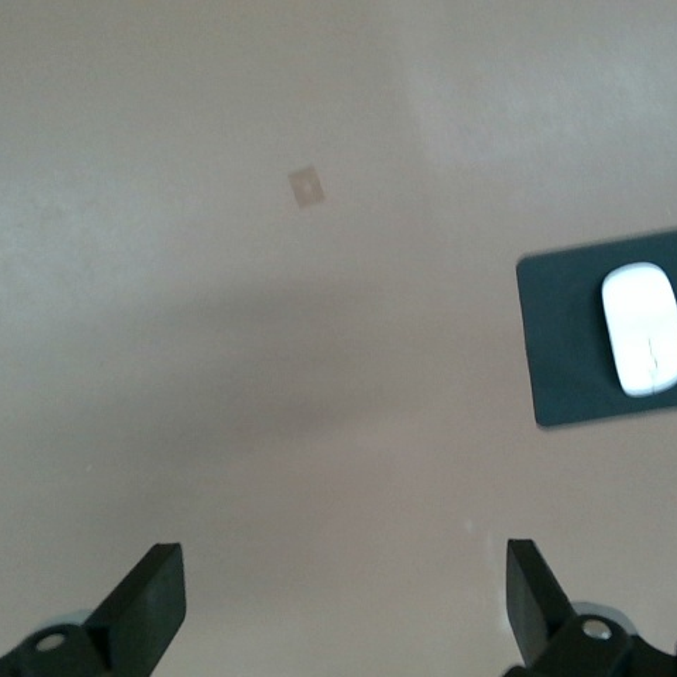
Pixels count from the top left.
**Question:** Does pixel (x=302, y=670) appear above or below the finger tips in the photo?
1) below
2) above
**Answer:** 1

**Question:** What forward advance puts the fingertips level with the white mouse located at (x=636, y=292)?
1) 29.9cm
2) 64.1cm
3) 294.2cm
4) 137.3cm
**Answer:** 1

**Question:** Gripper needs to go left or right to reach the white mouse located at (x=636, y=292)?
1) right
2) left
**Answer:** 1

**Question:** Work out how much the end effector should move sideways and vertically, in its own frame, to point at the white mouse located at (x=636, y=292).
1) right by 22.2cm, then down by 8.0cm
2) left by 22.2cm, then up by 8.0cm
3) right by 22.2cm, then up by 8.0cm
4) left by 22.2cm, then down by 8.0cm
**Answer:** 3

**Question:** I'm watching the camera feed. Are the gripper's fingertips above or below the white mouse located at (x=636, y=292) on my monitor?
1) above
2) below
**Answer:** 2

